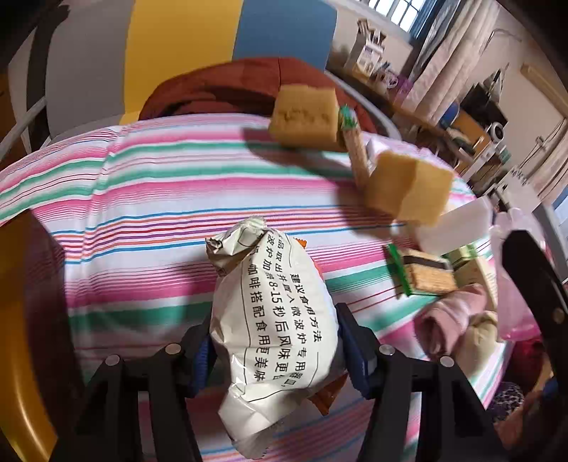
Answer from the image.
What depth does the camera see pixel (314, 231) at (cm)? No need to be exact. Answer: 20 centimetres or so.
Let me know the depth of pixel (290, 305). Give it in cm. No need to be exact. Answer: Close to 8 centimetres.
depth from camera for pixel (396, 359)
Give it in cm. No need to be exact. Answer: Approximately 7 centimetres.
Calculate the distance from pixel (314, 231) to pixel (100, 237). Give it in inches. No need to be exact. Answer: Estimated: 7 inches.
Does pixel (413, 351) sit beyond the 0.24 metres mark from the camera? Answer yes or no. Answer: No.
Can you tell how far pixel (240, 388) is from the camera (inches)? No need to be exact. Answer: Maybe 3 inches.
